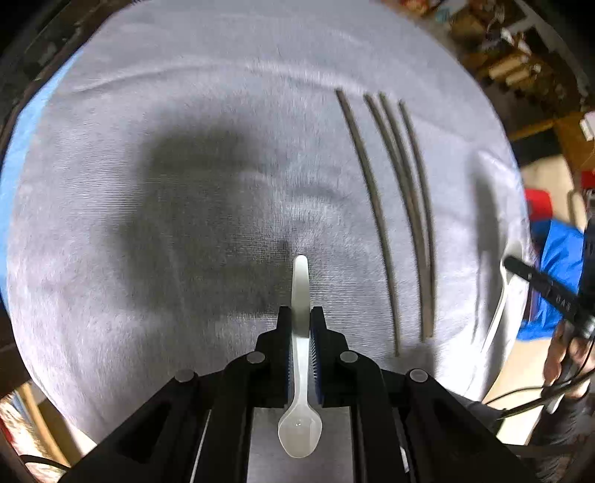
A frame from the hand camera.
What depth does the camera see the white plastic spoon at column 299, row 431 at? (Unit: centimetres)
12.4 cm
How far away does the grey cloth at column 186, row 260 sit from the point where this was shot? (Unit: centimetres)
12.7 cm
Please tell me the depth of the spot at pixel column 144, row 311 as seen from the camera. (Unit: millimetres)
117 mm
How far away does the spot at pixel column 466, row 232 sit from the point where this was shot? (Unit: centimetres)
20.9 cm
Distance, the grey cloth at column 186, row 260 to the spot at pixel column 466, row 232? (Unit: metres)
0.277 m
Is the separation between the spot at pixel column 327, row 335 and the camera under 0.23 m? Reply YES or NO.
YES
